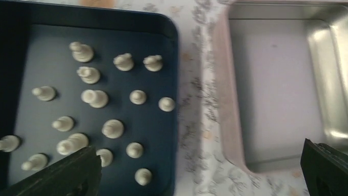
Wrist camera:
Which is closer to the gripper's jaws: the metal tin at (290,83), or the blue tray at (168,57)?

The blue tray.

